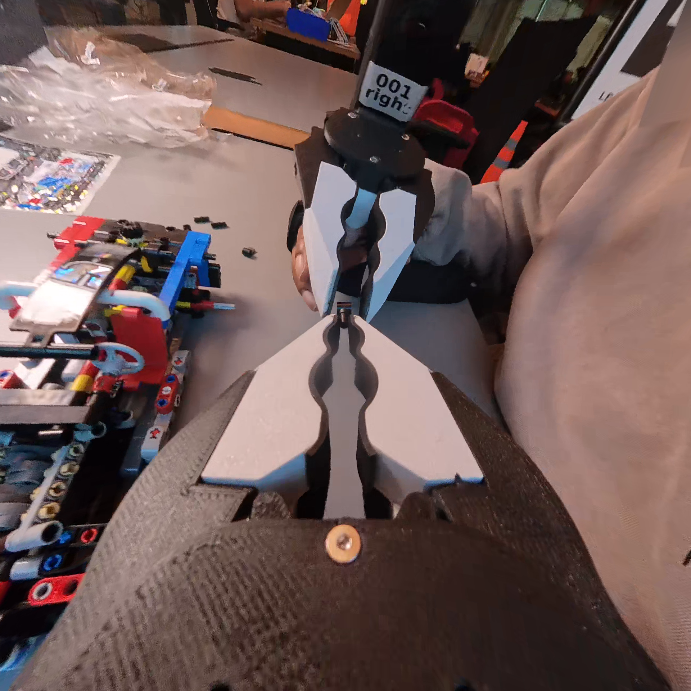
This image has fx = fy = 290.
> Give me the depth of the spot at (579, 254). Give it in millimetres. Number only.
216
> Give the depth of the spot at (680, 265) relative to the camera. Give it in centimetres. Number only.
15.9
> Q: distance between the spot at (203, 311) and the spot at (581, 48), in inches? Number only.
266.3
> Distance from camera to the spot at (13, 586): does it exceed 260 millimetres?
No
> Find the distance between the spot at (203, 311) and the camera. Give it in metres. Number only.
0.231
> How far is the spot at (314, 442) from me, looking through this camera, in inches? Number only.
2.8
